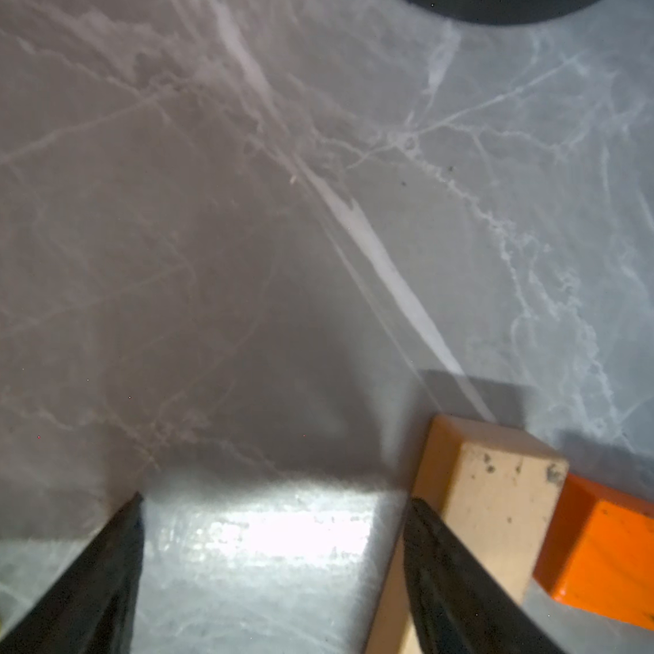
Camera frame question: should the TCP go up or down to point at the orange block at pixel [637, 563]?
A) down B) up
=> A) down
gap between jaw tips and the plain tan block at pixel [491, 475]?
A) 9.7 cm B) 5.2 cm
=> B) 5.2 cm
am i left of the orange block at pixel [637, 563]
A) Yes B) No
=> A) Yes
